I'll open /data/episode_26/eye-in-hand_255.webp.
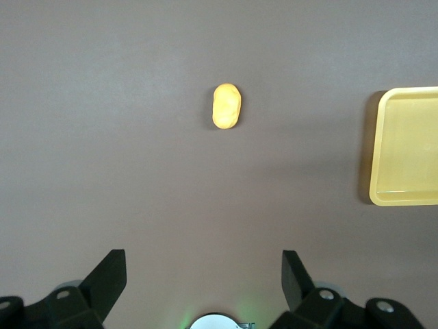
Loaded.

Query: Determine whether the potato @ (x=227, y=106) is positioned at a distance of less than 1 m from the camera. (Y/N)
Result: Y
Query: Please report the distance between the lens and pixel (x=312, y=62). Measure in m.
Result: ~0.558 m
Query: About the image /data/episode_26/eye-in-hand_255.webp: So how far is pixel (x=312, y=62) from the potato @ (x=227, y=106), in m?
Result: ~0.207 m
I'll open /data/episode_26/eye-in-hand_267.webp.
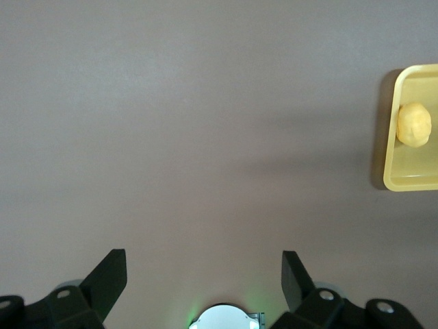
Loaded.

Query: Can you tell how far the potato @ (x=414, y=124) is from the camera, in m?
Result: ~0.526 m
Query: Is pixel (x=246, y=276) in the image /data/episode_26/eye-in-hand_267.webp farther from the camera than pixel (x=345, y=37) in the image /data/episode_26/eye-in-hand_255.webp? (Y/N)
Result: Y
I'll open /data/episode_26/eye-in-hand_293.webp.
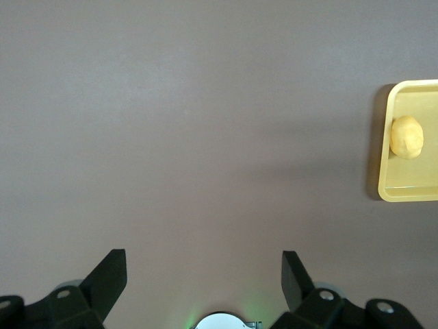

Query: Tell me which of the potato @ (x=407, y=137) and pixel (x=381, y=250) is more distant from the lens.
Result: pixel (x=381, y=250)
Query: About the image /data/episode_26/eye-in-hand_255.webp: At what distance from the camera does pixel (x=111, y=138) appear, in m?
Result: ~0.603 m
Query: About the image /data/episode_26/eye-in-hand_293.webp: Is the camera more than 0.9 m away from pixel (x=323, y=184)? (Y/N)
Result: N
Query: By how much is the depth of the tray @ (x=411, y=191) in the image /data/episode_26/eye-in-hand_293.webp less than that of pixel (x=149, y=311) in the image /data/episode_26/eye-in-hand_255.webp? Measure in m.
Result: 0.099 m
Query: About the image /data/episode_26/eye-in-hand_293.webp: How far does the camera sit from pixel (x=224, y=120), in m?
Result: ~0.578 m
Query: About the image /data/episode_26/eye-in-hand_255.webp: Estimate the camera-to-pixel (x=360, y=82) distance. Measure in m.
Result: ~0.563 m
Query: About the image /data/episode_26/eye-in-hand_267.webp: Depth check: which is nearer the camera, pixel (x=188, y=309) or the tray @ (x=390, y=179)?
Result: the tray @ (x=390, y=179)
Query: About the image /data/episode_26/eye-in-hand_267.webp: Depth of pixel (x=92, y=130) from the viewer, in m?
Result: ~0.570 m
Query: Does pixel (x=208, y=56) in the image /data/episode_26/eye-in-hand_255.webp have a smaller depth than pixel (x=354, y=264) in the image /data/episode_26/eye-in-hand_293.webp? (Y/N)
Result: Y
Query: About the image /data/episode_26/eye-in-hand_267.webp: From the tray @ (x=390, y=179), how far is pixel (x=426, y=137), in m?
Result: ~0.110 m
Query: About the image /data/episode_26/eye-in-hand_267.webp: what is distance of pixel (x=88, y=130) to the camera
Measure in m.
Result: ~0.571 m
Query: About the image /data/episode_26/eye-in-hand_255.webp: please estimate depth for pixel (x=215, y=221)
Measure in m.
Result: ~0.641 m
